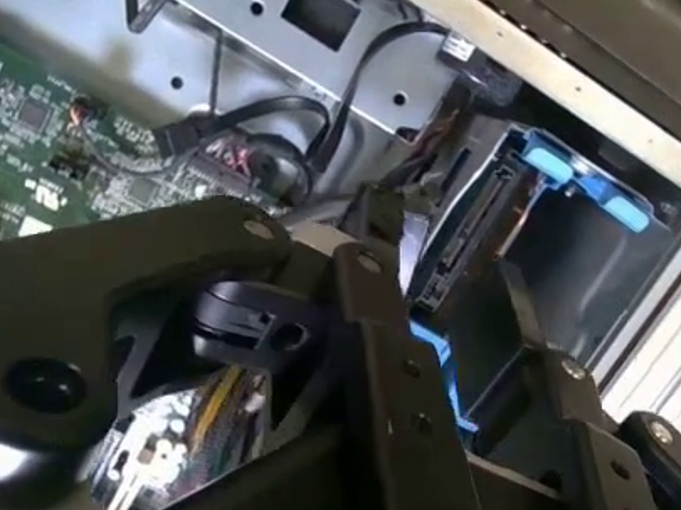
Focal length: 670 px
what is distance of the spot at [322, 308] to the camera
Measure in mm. Approximately 106 mm.
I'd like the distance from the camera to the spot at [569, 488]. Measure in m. 0.087 m, roughly.
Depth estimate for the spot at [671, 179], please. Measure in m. Roughly 0.196 m.
